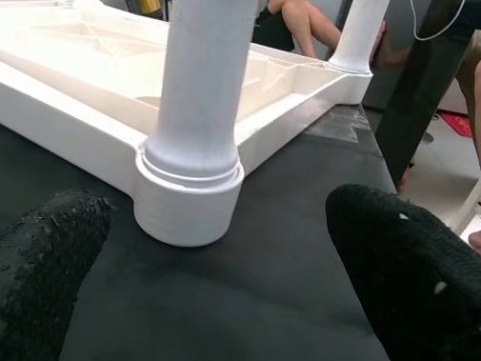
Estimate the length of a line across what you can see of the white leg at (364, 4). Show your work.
Physical size ≈ 4.0 cm
Opposite edges: (353, 1), (385, 11)
Size in the image = √((385 - 353)² + (11 - 1)²) = 34 px
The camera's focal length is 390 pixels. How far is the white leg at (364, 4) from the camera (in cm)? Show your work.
Distance = focal length × physical size / size in the image = 390 × 4.0 / 34 = 45.9 cm
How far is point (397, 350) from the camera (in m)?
0.073
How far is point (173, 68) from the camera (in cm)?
18.1
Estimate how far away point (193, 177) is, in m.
0.199
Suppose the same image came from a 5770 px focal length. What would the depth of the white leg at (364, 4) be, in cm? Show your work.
Distance = focal length × physical size / size in the image = 5770 × 4.0 / 34 = 678.8 cm
